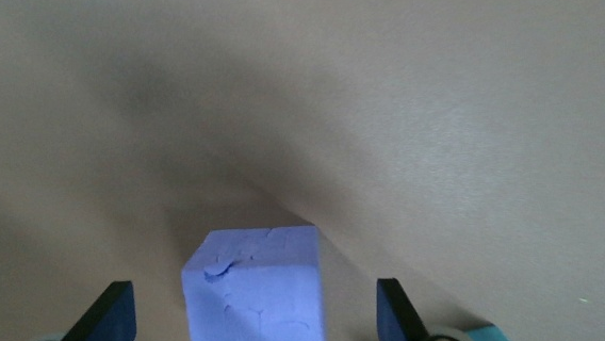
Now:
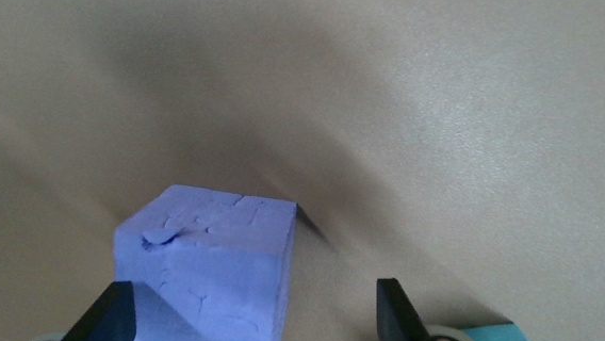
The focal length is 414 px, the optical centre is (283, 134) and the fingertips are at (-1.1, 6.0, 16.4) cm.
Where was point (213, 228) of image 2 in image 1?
[256, 256]
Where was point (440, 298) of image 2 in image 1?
[434, 307]
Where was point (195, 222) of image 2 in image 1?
[240, 254]
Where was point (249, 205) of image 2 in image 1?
[278, 234]
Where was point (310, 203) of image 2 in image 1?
[325, 225]
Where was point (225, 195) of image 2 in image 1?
[256, 231]
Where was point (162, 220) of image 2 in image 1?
[214, 257]
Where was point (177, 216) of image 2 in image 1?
[225, 253]
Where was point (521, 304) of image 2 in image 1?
[498, 308]
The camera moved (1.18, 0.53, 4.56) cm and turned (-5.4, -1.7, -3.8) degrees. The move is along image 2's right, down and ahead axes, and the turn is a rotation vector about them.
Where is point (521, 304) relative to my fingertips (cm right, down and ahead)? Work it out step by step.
In image 1: (498, 308)
Lens distortion: small
With the camera's turn undone = (498, 308) rotated by (5.4, 1.7, 3.8) degrees = (495, 280)
Disparity in x = 495 - 521 = -26 px
Pixels from centre = 495 - 283 = 212 px
Depth = (focal length * move right - pixels from centre * move ahead) / disparity = (414 * 1.18 - 212 * 4.56) / (-26) = (488.52 - 966.72) / (-26) = -478.2 / (-26) = 18.4 cm
Right of the camera = (x - centre x) * depth / focal length = (521 - 283) * 18.4 / 414 = 10.6 cm
Down from the camera = (y - centre y) * depth / focal length = (304 - 134) * 18.4 / 414 = 7.6 cm
Offset = (right, down, depth) - fingertips = (10.6, 7.6, 18.4) - (-1.1, 6.0, 16.4) = (11.7, 1.6, 2.0) cm
Would closing now pinch that exact spot? no
